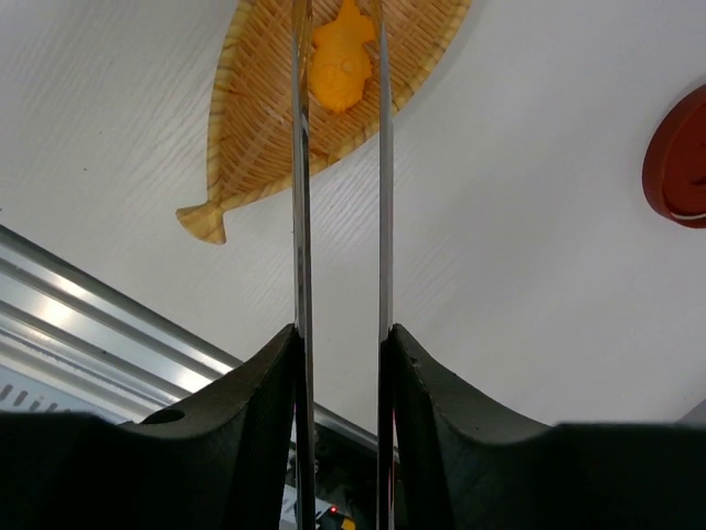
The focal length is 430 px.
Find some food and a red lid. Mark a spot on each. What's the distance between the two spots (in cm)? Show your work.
Food: at (342, 69), depth: about 24.6 cm
Red lid: at (675, 159), depth: about 33.9 cm
Difference in the image plane: about 26.4 cm
Depth difference = 33.9 - 24.6 = 9.3 cm
Total distance = sqrt(difference in the image plane^2 + depth difference^2) = sqrt(26.4^2 + 9.3^2) = 28.0 cm
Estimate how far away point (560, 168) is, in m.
0.338
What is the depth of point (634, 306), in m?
0.418
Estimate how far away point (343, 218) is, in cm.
32.3
